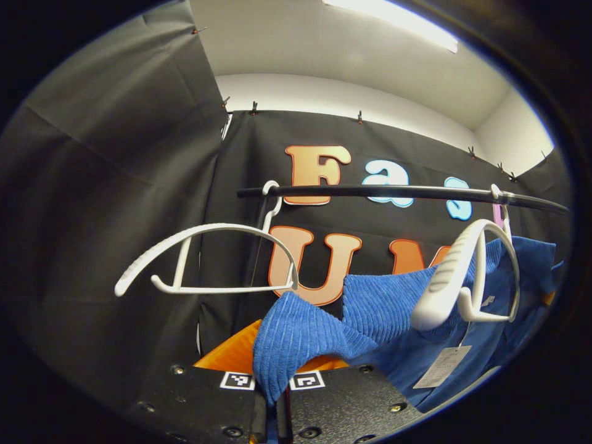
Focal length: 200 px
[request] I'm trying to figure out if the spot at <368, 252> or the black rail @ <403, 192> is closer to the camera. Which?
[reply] the black rail @ <403, 192>
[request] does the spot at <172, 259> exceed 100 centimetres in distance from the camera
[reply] no
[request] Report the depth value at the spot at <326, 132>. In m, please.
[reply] about 0.791 metres
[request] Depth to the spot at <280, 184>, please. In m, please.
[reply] about 0.713 metres
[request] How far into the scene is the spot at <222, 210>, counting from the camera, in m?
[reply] about 0.696 metres
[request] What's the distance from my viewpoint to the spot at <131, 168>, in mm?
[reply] about 329 millimetres
